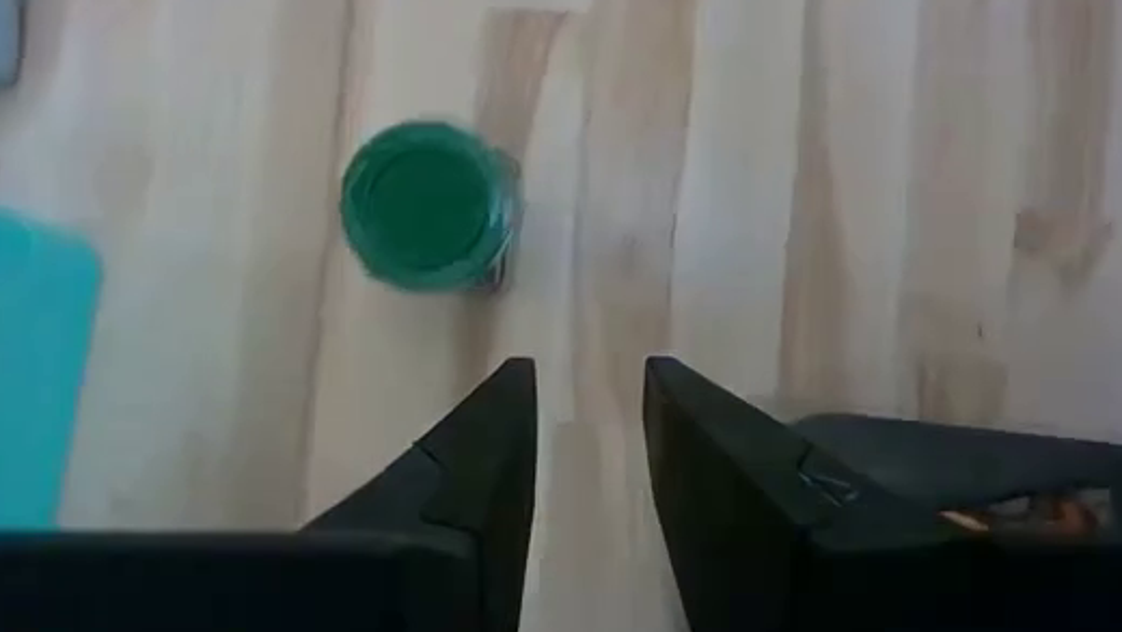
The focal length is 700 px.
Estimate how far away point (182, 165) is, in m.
0.29
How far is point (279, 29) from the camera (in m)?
0.29
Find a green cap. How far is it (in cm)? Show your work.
Pixel: (428, 184)
Edge pixels: (341, 205), (512, 205)
Size in pixels = 512 - 341 = 171 px
Physical size ≈ 4.4 cm
Depth = focal length · physical size / size in pixels = 700 · 4.4 / 171 = 18.0 cm
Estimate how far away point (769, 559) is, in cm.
6.4
